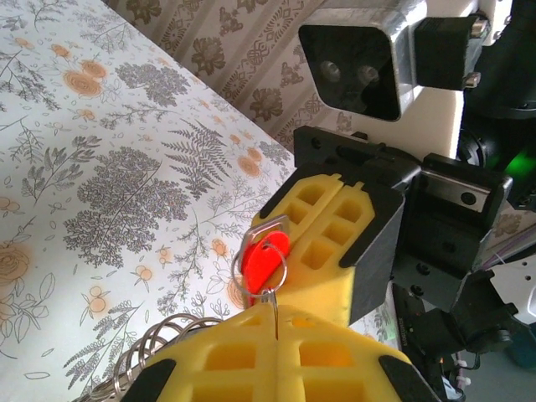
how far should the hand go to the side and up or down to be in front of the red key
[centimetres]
0.5 centimeters to the left, 0.3 centimeters up
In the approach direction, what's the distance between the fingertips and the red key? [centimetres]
2.5 centimeters
